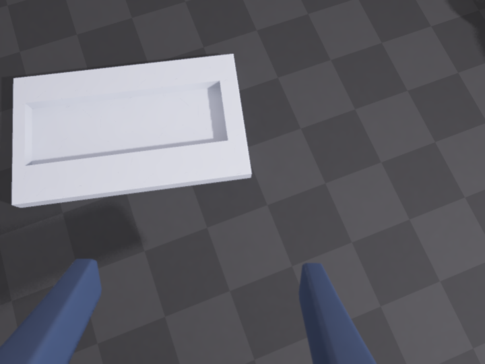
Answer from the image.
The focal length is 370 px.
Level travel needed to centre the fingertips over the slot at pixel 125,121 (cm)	9.2
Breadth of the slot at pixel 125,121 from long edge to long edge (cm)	3.5
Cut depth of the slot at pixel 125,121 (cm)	0.7
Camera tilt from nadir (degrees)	14
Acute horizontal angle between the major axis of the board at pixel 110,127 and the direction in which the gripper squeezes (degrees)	9
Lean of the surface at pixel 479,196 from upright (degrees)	90
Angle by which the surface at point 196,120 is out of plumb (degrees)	90
